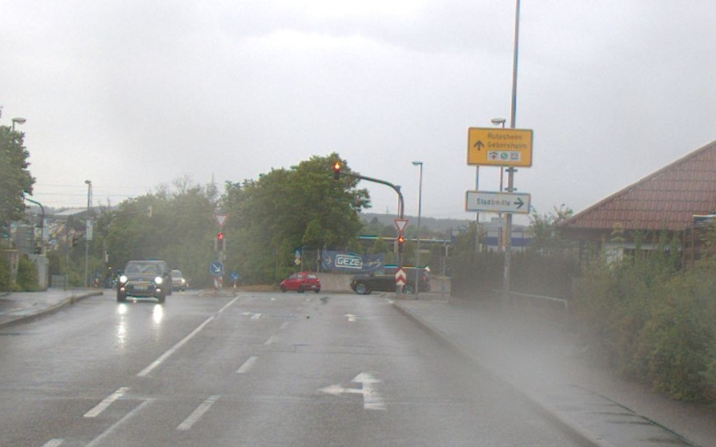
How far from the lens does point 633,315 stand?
1612 centimetres

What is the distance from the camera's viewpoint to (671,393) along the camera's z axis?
13803mm

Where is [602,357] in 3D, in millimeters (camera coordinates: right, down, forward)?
(3480, 1816, 18332)

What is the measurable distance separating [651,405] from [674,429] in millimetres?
1669

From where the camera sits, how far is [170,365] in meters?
17.9

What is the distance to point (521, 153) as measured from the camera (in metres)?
31.7

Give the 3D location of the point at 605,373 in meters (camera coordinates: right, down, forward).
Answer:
(3.13, 1.82, 16.29)

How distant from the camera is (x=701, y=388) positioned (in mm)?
13448

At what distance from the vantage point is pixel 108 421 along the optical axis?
1169cm

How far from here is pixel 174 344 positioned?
73.2ft

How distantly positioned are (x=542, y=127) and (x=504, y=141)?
0.98 metres

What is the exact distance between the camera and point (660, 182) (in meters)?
38.2

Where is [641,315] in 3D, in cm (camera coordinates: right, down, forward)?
(353, 110, 1604)

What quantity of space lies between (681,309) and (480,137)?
18.5 m

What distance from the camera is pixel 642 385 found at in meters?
15.0
